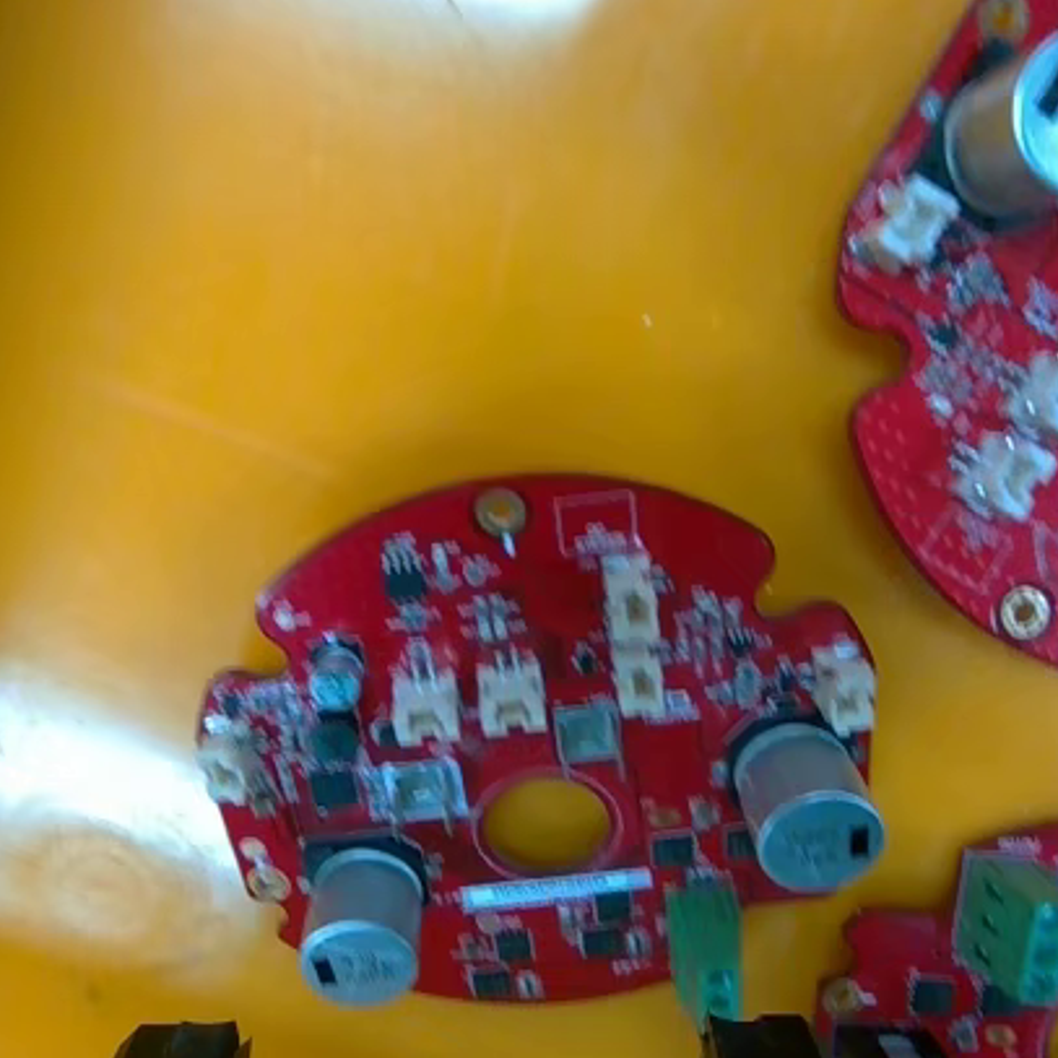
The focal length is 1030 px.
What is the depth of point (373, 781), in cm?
14.1
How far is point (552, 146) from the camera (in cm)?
12.4
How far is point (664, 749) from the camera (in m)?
0.14
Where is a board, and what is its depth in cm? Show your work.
Location: (541, 736)
Edges: (198, 758), (871, 721)
Size in pixels = sqrt((871 - 198)^2 + (758 - 721)^2) = 674 px
Physical size: about 8.6 cm
Depth = focal length * physical size / size in pixels = 1030 * 8.6 / 674 = 13.1 cm
